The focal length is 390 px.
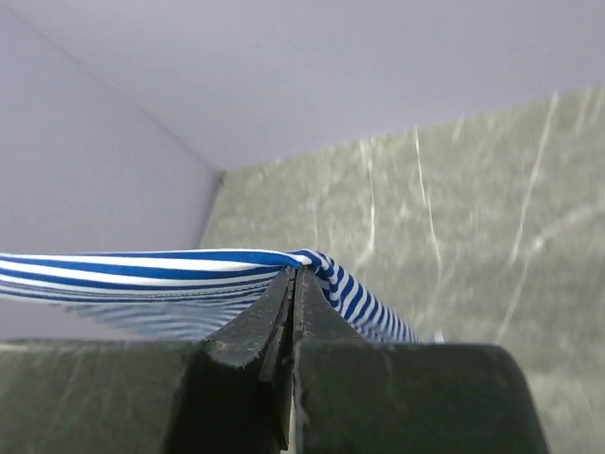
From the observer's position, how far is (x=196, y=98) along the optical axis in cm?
83.5

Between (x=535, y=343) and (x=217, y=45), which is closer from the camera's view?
(x=535, y=343)

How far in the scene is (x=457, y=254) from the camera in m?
0.60

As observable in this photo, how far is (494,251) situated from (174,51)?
2.163 feet

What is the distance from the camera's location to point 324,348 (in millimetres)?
34

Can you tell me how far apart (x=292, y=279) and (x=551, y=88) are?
27.16 inches

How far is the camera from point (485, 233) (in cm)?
58.8

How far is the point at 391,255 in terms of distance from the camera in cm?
66.3

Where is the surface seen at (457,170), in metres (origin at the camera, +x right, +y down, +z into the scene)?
(0.269, -0.098, 0.667)

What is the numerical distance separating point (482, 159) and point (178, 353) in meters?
0.70

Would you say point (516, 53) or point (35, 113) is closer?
point (516, 53)

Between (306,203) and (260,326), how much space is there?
750 mm

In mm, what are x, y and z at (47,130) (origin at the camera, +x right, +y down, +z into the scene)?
(-499, -190, 765)

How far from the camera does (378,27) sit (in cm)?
59.2

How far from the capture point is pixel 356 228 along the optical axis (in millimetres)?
731

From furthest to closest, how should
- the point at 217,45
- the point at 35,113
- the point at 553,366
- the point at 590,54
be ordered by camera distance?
1. the point at 35,113
2. the point at 217,45
3. the point at 590,54
4. the point at 553,366

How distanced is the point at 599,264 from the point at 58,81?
0.99 meters

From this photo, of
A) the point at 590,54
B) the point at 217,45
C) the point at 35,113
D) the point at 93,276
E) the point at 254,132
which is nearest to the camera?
the point at 93,276

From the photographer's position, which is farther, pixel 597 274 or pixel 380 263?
pixel 380 263

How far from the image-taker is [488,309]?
53.8 centimetres

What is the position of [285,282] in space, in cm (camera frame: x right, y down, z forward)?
(-0.5, 1.7, 12.2)

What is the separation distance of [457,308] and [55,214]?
75.1cm

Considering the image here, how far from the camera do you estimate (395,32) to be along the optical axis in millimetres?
593
